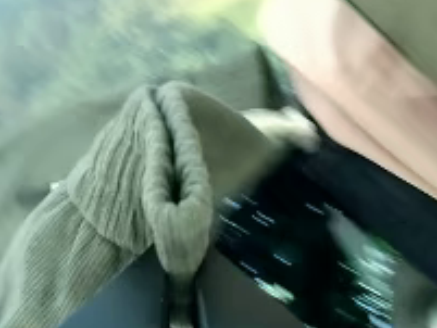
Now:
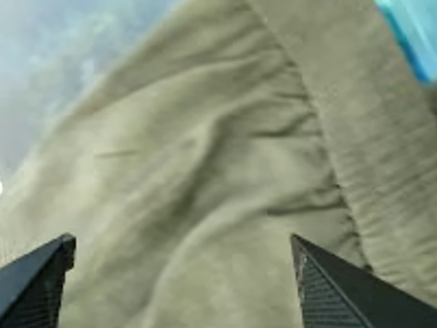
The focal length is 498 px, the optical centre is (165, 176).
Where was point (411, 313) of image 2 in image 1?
on the gripper
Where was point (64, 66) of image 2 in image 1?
out of view
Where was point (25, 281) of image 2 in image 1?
on the gripper
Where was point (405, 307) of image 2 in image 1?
on the gripper
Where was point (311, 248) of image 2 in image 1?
on the gripper
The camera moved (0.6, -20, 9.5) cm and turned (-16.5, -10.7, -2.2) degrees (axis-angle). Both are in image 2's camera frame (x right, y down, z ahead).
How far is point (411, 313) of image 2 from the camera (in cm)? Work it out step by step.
Same point in image 1: it moves with the camera, so can't triangulate
Depth by eye ≈ 11.0 cm
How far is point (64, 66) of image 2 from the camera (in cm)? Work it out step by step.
Same point in image 1: out of view, so can't triangulate
Depth by eye ≈ 36.9 cm
